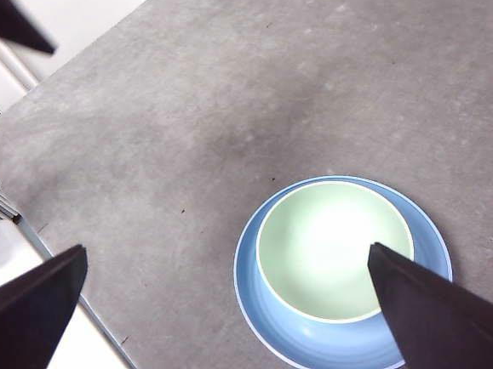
vertical gripper-frame offset to the blue plate at (x=306, y=343), in cm? Format: JSON Use signs: + is up. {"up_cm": -21}
you're the gripper. is the green bowl at (x=318, y=233) less than 22 cm from your fingertips? Format: JSON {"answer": false}
Looking at this photo, what's the depth of the blue plate at (x=306, y=343), in cm? Format: JSON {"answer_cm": 35}
Exercise: find the lateral displacement from the fingertips to the blue plate at (x=306, y=343). (Unit: cm) Format: JSON Use signs: + is left. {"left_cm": -7}
